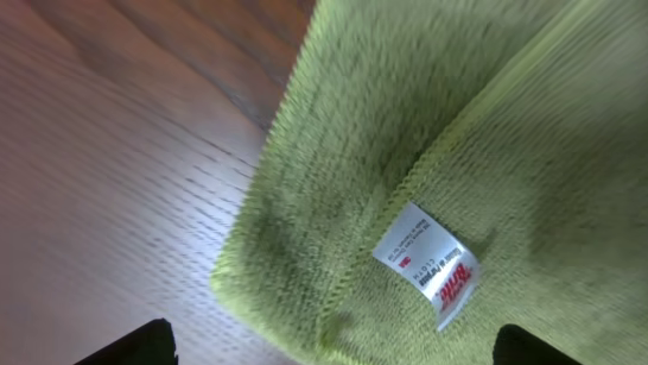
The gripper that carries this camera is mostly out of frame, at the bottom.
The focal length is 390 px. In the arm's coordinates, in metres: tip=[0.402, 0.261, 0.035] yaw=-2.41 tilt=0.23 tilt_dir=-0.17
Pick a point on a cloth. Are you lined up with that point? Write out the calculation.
Cloth: pixel (509, 112)
Where the gripper would land: (347, 285)
Error right in the picture ≈ 0.046 m
Error up in the picture ≈ 0.058 m
Picture right, in the arm's axes = (cos(yaw), sin(yaw)) = (cos(-2.41), sin(-2.41)) = (-0.744, -0.668)
Picture up, in the arm's axes = (-sin(yaw), cos(yaw)) = (0.668, -0.744)
Move = error right × picture right + error up × picture up = 0.046 × (-0.744, -0.668) + 0.058 × (0.668, -0.744) = (0.005, -0.074) m
New position = tip + move = (0.402, 0.261) + (0.005, -0.074) = (0.407, 0.187) m
Length of the move = √(0.005² + (-0.074)²) = 0.074 m
Lined up (within 0.02 m)? 0.074 ≥ 0.02, so no
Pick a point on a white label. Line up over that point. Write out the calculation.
White label: pixel (420, 250)
Where the gripper would land: (347, 285)
Error right in the picture ≈ 0.023 m
Error up in the picture ≈ 0.017 m
Picture right, in the arm's axes = (cos(yaw), sin(yaw)) = (cos(-2.41), sin(-2.41)) = (-0.744, -0.668)
Picture up, in the arm's axes = (-sin(yaw), cos(yaw)) = (0.668, -0.744)
Move = error right × picture right + error up × picture up = 0.023 × (-0.744, -0.668) + 0.017 × (0.668, -0.744) = (-0.006, -0.028) m
New position = tip + move = (0.402, 0.261) + (-0.006, -0.028) = (0.396, 0.233) m
Length of the move = √((-0.006)² + (-0.028)²) = 0.029 m
Lined up already (within 0.02 m)? 0.029 ≥ 0.02, so no
